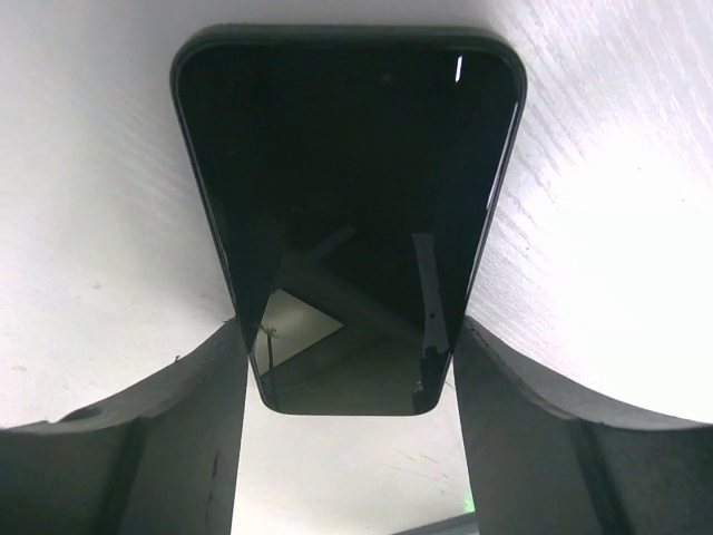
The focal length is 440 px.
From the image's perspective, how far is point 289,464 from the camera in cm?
7.0

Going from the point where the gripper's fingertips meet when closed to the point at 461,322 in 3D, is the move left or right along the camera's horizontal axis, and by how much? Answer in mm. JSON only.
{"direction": "right", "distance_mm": 35}

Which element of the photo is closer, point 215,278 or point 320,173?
point 320,173

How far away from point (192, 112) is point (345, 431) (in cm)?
15.5

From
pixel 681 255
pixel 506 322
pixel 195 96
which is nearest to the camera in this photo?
pixel 195 96

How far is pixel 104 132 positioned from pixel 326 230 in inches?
2.26

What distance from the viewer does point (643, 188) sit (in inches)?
4.22

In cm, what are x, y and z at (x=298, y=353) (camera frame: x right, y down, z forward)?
(-1.5, 2.0, 10.7)

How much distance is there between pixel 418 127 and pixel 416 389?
0.183 ft

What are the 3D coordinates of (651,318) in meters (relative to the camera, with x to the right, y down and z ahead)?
(0.095, 0.015, 0.140)

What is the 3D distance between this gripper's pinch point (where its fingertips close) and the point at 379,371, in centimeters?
2.2

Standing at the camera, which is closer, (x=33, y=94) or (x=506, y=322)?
(x=33, y=94)

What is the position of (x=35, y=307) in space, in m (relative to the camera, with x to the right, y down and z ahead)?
(-0.109, 0.011, 0.145)

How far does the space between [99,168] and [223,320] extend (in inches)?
2.38

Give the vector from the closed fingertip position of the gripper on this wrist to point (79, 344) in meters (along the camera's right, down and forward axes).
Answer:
(-0.101, 0.009, 0.009)

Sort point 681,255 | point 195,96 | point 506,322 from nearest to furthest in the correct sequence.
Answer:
point 195,96
point 681,255
point 506,322

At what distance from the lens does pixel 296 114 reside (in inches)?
3.71

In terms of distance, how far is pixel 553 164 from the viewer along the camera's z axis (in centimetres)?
10.3

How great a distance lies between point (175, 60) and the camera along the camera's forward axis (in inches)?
3.46

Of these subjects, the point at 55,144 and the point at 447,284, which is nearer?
the point at 55,144

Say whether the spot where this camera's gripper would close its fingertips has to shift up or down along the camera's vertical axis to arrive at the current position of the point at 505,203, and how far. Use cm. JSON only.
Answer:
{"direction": "up", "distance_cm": 3.6}

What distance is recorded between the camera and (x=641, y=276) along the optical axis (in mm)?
128

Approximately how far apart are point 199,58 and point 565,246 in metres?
0.102

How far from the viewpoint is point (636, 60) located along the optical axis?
0.087 metres

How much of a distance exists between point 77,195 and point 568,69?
121 mm

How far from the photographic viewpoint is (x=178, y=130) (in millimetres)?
100

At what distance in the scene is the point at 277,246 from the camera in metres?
0.120
